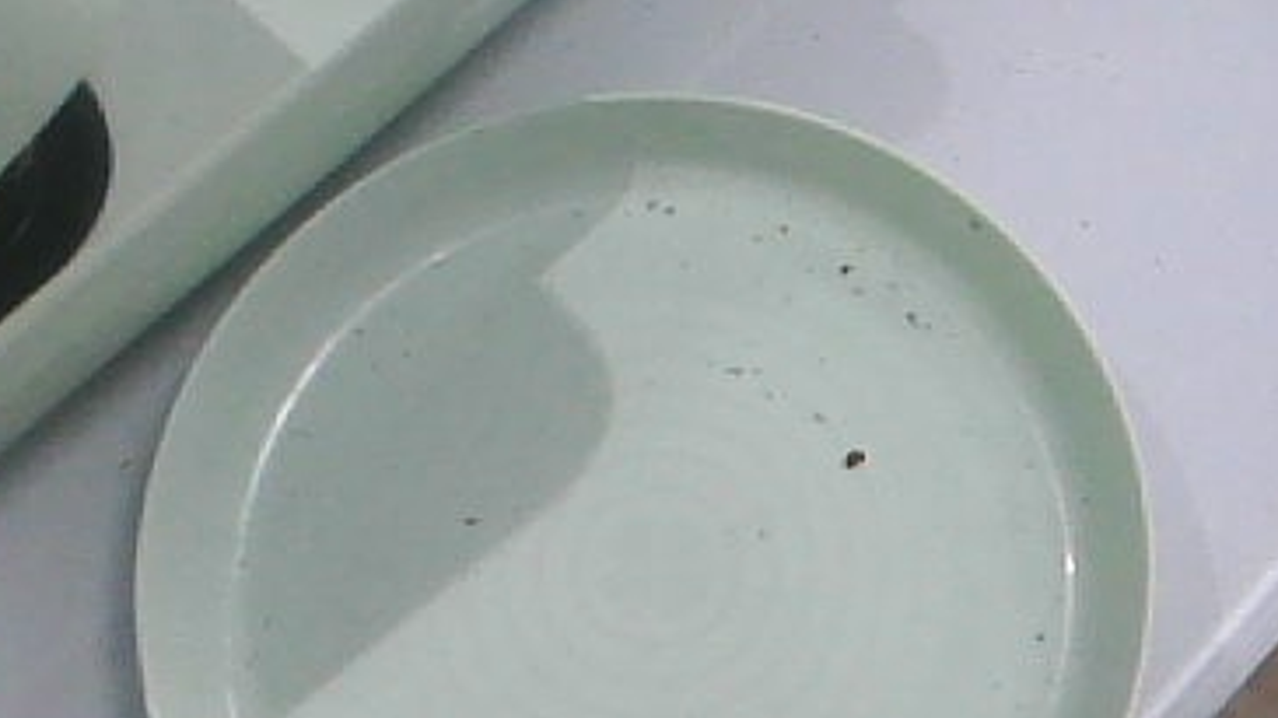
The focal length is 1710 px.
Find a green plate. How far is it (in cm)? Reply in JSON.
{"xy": [646, 432], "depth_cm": 33.5}
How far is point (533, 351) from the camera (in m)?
0.339
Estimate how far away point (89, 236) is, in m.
0.288
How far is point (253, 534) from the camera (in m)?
0.327
